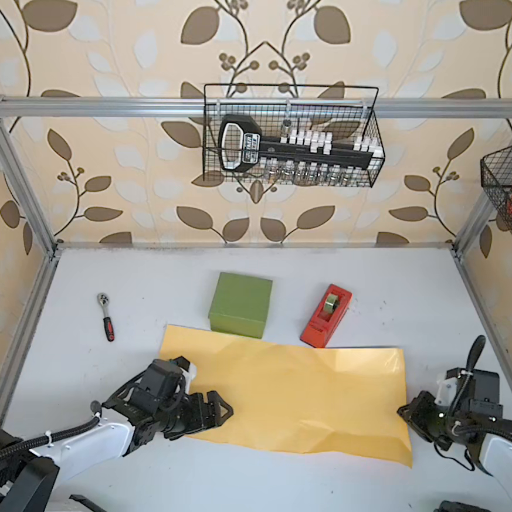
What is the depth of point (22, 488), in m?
0.439
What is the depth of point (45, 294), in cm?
114.1
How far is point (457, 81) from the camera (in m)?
0.901
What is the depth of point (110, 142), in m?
1.016
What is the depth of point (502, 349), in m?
1.067
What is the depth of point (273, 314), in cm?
108.0
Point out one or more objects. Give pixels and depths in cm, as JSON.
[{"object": "black socket set holder", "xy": [243, 145], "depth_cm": 85.2}, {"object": "small red-handled ratchet wrench", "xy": [103, 299], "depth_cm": 109.2}]
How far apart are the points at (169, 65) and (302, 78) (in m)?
0.275
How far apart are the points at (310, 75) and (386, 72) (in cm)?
15.5
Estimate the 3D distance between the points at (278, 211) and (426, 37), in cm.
49.8
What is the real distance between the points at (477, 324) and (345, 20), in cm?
75.3
